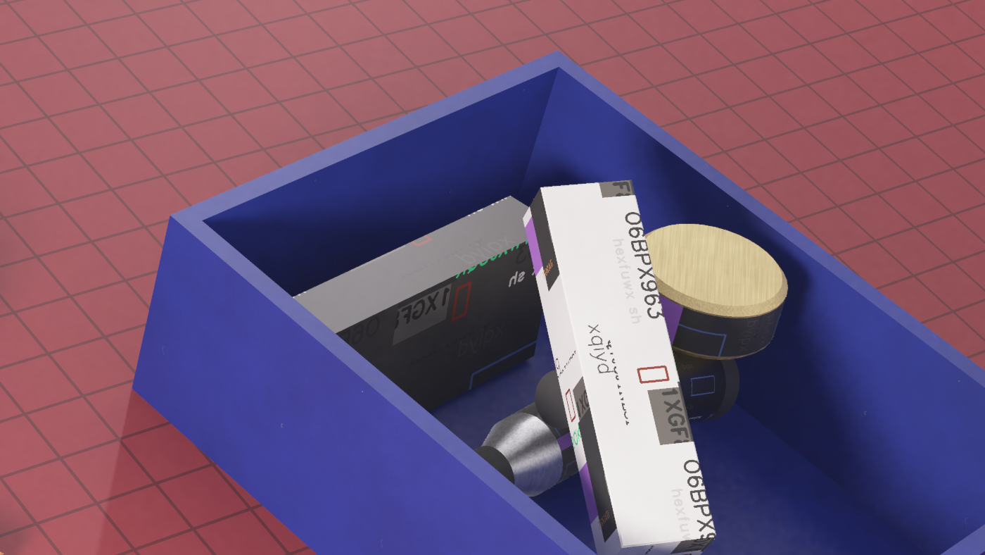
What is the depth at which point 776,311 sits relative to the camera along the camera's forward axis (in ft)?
5.17

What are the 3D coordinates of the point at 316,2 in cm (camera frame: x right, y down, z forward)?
(-11.2, -17.6, 190.2)

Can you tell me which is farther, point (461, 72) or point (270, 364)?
point (461, 72)

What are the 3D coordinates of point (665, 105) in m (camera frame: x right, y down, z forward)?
(0.111, -0.110, 1.907)

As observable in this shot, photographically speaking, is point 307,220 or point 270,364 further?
point 307,220

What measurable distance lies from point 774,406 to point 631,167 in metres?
0.16

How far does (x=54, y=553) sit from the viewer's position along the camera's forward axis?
147.6cm

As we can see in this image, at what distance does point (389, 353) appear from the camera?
5.102 feet

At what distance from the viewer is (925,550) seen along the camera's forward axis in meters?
1.63

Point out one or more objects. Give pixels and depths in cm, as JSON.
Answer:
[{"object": "can", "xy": [715, 291], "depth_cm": 156.4}]

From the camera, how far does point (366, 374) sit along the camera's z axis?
4.758ft

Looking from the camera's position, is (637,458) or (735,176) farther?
(735,176)

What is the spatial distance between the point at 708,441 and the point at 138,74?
16.56 inches

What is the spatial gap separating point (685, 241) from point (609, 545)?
222mm

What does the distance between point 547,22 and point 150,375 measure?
1.606ft

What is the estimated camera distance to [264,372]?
1.50 meters

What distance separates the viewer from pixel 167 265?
152.4 centimetres

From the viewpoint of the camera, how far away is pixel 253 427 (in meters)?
1.52
